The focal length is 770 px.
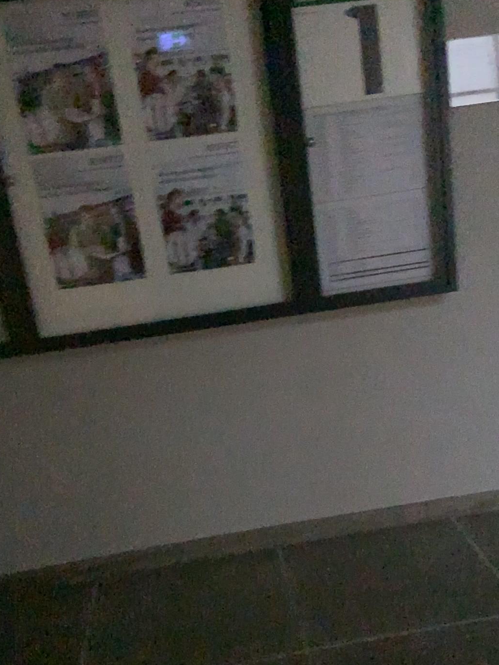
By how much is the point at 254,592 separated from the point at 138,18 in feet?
6.22

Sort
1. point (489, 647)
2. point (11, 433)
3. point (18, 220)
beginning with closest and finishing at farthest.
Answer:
point (489, 647)
point (18, 220)
point (11, 433)

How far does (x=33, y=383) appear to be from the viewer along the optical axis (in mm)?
2680

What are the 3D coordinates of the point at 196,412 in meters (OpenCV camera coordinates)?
(-0.19, 0.29, 2.76)

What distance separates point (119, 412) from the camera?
2732 millimetres

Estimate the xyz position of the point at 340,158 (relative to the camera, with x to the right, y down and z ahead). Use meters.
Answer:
(0.31, -0.59, 2.62)

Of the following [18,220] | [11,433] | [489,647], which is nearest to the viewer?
[489,647]

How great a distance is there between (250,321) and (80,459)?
30.8 inches

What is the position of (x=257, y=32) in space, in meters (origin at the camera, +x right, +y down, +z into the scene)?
(0.03, -0.95, 2.48)

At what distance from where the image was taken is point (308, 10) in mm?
2496

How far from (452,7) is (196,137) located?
3.09 feet

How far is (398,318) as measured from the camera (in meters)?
2.76

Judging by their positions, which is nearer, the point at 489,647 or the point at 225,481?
the point at 489,647

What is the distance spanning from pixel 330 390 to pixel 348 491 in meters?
0.41

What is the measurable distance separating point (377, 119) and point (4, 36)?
1.20m

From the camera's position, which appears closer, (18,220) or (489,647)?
(489,647)

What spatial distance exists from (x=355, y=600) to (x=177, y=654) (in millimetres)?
587

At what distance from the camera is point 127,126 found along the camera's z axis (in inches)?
99.4

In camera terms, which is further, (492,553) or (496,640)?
(492,553)

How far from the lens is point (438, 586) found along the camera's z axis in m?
2.44

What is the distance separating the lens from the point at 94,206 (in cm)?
257

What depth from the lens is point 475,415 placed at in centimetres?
287

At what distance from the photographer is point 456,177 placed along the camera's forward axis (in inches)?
105
